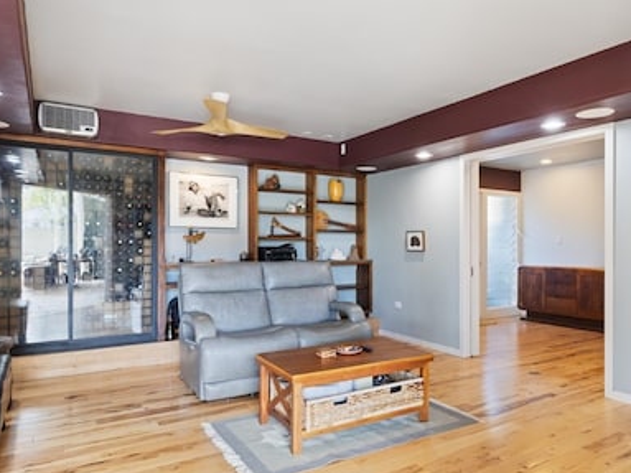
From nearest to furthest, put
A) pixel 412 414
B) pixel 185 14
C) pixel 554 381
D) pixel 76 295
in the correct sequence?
pixel 185 14
pixel 412 414
pixel 554 381
pixel 76 295

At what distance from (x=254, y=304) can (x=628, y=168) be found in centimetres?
318

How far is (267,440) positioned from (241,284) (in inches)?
68.2

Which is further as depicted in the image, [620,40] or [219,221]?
[219,221]

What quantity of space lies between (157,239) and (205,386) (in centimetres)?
202

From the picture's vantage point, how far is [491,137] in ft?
13.4

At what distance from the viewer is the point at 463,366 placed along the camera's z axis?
15.1 feet

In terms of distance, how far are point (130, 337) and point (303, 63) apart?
326cm

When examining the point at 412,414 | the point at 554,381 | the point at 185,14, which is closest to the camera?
the point at 185,14

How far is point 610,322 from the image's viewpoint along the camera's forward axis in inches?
141

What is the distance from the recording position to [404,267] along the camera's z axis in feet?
19.1

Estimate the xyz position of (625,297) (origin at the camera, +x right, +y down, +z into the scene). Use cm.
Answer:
(232, 46, 347)

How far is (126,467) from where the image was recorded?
2713 mm

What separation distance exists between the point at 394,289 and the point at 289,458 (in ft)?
11.6

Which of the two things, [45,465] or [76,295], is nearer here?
[45,465]

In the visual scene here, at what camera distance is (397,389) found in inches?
122

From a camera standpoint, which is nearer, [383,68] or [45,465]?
[45,465]

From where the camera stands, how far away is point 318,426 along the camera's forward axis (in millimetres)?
2863

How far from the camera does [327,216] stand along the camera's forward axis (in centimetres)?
618

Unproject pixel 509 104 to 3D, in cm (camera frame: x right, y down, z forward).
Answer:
(146, -98, 357)

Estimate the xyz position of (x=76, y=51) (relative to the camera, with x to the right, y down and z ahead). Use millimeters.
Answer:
(-1460, -1141, 3262)

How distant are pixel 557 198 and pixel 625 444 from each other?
488cm

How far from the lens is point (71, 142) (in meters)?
4.80
